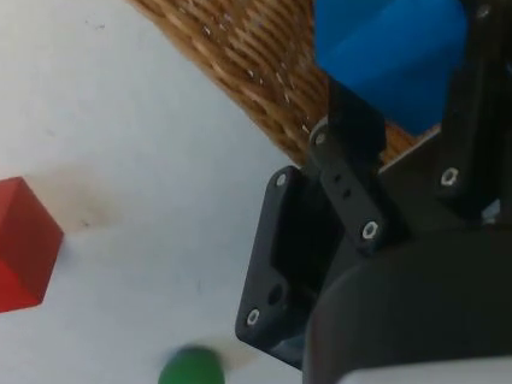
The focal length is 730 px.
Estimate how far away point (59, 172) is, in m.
0.387
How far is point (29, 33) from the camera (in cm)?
32.9
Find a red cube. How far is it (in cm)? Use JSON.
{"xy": [1, 240], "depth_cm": 36.2}
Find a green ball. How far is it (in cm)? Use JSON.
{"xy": [190, 383], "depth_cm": 47.6}
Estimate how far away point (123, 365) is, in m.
0.516
